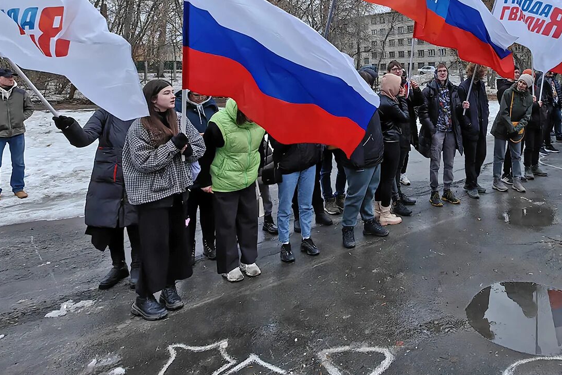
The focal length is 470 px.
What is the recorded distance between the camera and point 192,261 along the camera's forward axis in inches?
170

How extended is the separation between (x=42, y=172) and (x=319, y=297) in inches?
277

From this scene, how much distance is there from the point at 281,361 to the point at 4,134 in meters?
6.40

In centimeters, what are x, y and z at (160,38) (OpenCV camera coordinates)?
(-593, -747, 2413)

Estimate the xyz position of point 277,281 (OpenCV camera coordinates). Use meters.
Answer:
(-0.01, 0.84, 4.37)

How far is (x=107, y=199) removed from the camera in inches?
166

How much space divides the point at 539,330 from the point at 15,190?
7475 mm

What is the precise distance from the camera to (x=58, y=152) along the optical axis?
34.8ft

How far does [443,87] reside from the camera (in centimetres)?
643

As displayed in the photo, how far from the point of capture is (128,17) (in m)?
23.5

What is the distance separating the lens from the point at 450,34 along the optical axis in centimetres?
511

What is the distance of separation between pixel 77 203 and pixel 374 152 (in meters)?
4.60

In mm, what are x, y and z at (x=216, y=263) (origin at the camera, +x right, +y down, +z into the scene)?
(-560, 682, 4428)

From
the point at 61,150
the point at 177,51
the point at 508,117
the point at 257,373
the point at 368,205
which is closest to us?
the point at 257,373

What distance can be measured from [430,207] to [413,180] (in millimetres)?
1797

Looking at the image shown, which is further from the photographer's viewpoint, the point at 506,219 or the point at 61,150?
the point at 61,150

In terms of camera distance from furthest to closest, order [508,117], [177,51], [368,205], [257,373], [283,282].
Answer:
[177,51] → [508,117] → [368,205] → [283,282] → [257,373]

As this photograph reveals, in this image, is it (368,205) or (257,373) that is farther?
(368,205)

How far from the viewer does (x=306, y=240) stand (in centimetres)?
499

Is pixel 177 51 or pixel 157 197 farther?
pixel 177 51

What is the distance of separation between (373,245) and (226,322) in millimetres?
2037

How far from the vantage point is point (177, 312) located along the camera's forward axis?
390 cm

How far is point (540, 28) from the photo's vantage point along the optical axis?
20.5 feet
